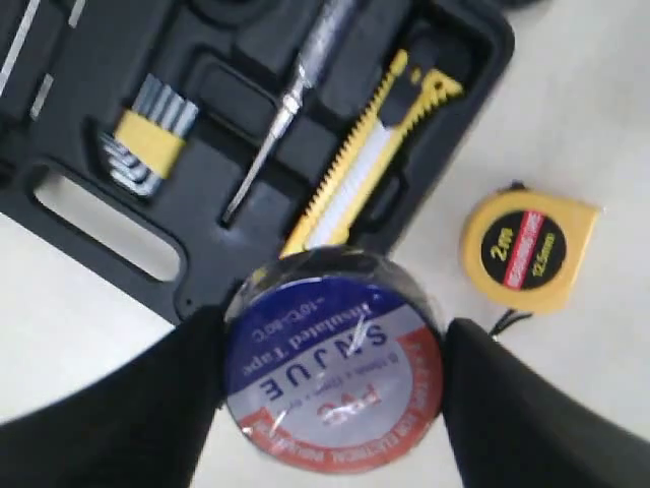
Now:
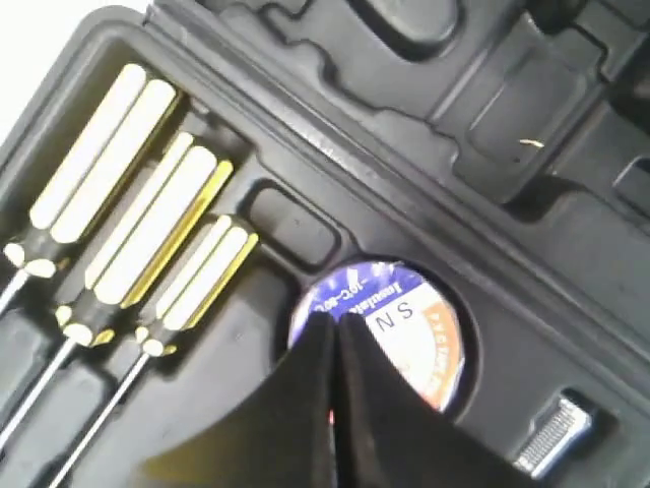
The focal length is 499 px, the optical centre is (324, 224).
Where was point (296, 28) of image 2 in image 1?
out of view
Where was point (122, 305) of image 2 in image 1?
out of view
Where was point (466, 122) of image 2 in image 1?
out of view
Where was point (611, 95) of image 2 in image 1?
out of view
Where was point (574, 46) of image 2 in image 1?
out of view
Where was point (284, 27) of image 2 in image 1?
out of view
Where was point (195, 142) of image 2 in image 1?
out of view
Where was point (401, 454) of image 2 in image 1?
on the gripper
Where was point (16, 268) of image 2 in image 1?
out of view
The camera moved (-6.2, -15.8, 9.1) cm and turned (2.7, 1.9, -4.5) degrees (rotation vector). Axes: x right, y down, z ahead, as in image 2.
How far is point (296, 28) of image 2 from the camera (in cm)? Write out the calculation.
In image 1: out of view, so can't triangulate
Estimated depth ≈ 17.4 cm
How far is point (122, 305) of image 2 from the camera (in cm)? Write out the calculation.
In image 1: out of view, so can't triangulate
Estimated depth ≈ 17.0 cm
